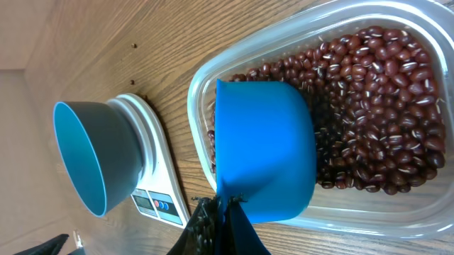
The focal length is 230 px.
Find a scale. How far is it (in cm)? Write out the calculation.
Pixel: (158, 199)
Opposite edges: (126, 93), (165, 222)
Apparent size = sqrt((165 - 126)^2 + (222 - 93)^2) = 135 px
Actual size ≈ 21.9 cm
Depth = focal length * actual size / apparent size = 230 * 21.9 / 135 = 37.3 cm
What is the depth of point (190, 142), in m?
0.308
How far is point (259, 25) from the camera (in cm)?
20.2
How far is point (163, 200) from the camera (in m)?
0.355
